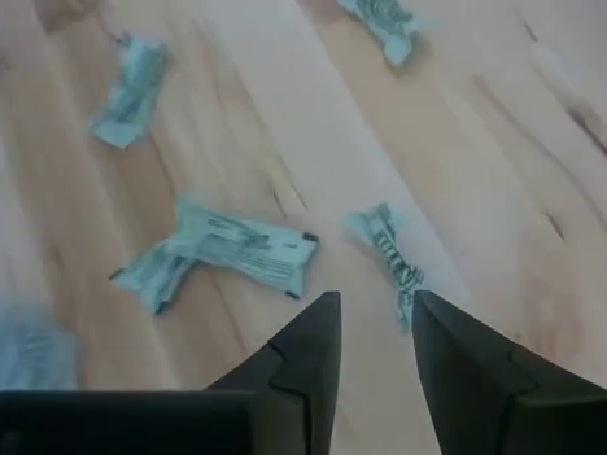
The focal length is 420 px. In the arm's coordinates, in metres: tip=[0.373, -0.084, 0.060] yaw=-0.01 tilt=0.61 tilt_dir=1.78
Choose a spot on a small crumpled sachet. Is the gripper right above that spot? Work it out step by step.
Small crumpled sachet: pixel (389, 245)
Going straight down, the gripper lands at: (389, 317)
Error right in the picture ≈ 0.002 m
Error up in the picture ≈ 0.026 m
Picture right, in the arm's axes = (cos(yaw), sin(yaw)) = (cos(-0.01), sin(-0.01)) = (1.000, -0.010)
Picture up, in the arm's axes = (-sin(yaw), cos(yaw)) = (0.010, 1.000)
Move = error right * picture right + error up * picture up = 0.002 * (1.000, -0.010) + 0.026 * (0.010, 1.000) = (0.002, 0.026) m
New position = tip + move = (0.373, -0.084) + (0.002, 0.026) = (0.375, -0.058) m
Distance to move = sqrt(0.002^2 + 0.026^2) = 0.026 m
Lined up (within 0.02 m)? 0.026 >= 0.02, so no
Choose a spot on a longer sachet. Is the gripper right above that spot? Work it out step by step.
Longer sachet: pixel (213, 252)
Going straight down, the gripper lands at: (389, 317)
Error right in the picture ≈ -0.072 m
Error up in the picture ≈ 0.026 m
Picture right, in the arm's axes = (cos(yaw), sin(yaw)) = (cos(-0.01), sin(-0.01)) = (1.000, -0.010)
Picture up, in the arm's axes = (-sin(yaw), cos(yaw)) = (0.010, 1.000)
Move = error right * picture right + error up * picture up = -0.072 * (1.000, -0.010) + 0.026 * (0.010, 1.000) = (-0.072, 0.027) m
New position = tip + move = (0.373, -0.084) + (-0.072, 0.027) = (0.301, -0.057) m
Distance to move = sqrt((-0.072)^2 + 0.027^2) = 0.077 m
Lined up (within 0.02 m)? 0.077 >= 0.02, so no
